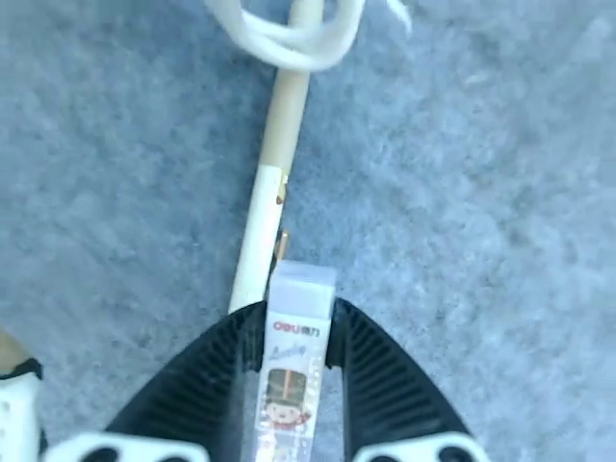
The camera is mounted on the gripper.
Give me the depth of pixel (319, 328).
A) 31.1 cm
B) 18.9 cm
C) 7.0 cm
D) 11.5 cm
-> D)
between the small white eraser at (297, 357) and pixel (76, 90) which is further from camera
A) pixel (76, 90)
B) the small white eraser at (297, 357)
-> A)
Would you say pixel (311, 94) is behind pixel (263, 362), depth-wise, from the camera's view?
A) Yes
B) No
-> A)
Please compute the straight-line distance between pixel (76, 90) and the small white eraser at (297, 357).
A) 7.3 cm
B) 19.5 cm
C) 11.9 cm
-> C)
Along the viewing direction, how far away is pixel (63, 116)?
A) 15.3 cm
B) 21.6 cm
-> A)
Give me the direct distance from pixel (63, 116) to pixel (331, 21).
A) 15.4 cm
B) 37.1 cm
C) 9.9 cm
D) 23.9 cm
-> C)
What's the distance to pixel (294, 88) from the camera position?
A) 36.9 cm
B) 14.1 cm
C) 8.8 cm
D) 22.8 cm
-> B)
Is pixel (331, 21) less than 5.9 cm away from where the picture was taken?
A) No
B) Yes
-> A)
